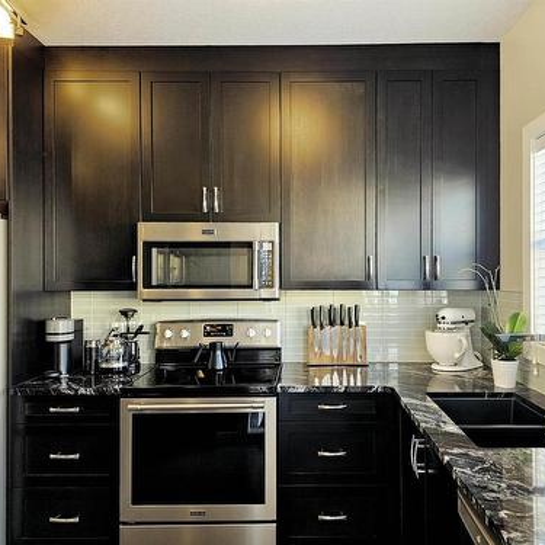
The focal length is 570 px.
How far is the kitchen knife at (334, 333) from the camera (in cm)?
302.9
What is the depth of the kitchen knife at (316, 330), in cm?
302.5
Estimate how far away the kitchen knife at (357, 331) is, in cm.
303.1
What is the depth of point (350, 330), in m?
3.034
